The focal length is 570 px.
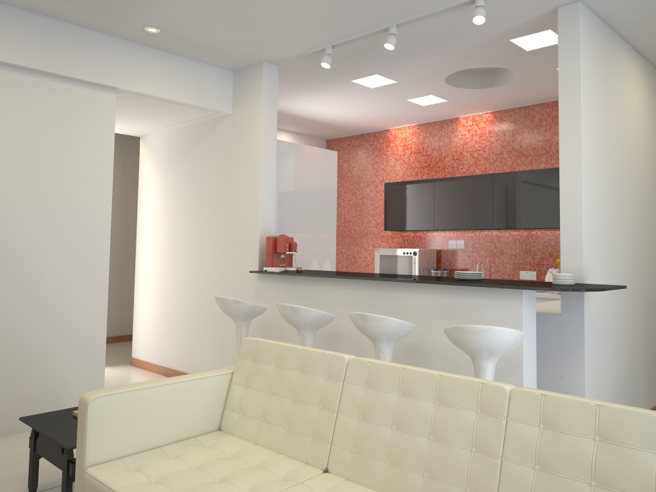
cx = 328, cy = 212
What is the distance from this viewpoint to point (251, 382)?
9.72 ft

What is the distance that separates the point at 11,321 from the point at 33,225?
735 millimetres

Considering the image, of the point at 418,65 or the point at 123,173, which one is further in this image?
the point at 123,173

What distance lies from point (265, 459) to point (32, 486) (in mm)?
1548

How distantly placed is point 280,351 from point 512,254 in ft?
15.3

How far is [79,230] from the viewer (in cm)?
463

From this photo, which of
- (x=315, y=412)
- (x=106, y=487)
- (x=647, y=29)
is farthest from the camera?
(x=647, y=29)

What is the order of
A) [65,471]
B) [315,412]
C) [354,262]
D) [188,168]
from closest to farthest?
[315,412]
[65,471]
[188,168]
[354,262]

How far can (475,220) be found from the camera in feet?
22.3

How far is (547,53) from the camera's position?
5065 millimetres

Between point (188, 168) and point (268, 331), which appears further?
point (188, 168)

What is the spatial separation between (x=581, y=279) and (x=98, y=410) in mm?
3091

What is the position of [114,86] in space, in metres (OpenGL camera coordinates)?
(-1.81, 1.07, -4.81)

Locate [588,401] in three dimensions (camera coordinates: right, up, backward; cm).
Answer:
(86, -62, -187)

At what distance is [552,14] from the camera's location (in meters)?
4.24

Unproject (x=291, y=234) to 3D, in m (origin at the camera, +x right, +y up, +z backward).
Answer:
(-0.37, -0.23, -5.82)

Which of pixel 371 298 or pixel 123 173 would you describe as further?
pixel 123 173

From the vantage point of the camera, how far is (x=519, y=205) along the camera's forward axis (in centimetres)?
644

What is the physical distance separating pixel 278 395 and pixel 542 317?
7.11 feet

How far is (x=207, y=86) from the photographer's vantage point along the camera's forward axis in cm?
549

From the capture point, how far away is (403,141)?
805 centimetres

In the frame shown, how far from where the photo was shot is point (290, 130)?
8495 millimetres

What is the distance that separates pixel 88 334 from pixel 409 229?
13.8 ft
